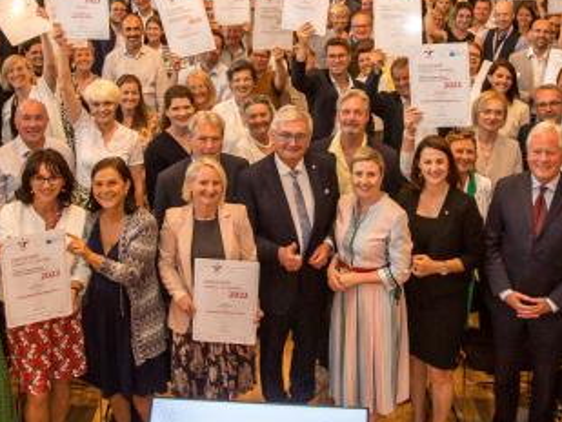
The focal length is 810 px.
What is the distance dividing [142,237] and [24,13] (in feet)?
7.02

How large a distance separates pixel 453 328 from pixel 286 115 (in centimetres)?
125

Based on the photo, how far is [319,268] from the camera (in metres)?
3.77

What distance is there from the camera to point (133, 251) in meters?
3.55

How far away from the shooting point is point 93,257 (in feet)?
11.6

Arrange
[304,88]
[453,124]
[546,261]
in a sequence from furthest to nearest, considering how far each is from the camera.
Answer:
[304,88] > [453,124] > [546,261]

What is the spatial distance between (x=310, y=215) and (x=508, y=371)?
121 cm

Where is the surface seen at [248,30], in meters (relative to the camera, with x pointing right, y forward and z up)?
(-0.26, 6.54, 1.47)

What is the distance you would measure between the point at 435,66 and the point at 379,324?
1.42 m

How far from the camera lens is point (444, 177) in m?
3.60

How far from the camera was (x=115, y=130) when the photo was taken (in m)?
4.40

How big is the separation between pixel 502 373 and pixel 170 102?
2195 mm

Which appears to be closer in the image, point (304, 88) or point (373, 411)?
point (373, 411)

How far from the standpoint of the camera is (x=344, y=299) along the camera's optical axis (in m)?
3.78

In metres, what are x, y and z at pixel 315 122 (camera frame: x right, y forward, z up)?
(0.24, 5.50, 0.60)

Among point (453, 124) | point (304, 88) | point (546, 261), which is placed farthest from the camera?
point (304, 88)

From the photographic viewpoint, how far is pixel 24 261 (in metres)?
3.39

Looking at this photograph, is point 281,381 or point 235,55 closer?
point 281,381

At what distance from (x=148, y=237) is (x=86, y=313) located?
51 centimetres

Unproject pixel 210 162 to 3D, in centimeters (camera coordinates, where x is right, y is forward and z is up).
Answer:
(-30, 352, 21)

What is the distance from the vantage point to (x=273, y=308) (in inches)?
152

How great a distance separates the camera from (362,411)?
247 cm

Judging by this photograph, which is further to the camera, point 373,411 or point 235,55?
point 235,55
